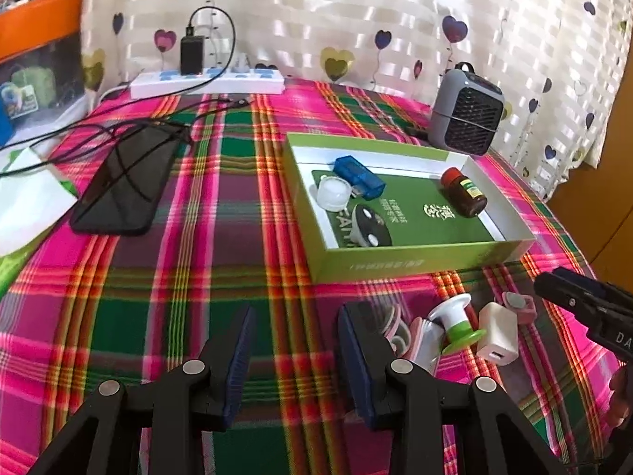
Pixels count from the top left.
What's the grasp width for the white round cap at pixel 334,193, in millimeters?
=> About 29 mm.
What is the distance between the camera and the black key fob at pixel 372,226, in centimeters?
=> About 20.2 cm.
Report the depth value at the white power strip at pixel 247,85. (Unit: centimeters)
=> About 40.8 cm.
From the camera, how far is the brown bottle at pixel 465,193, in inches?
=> About 10.2 in.
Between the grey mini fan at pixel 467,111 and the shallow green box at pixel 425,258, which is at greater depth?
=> The grey mini fan.
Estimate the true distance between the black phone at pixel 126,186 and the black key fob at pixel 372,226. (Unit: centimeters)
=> About 20.4 cm.
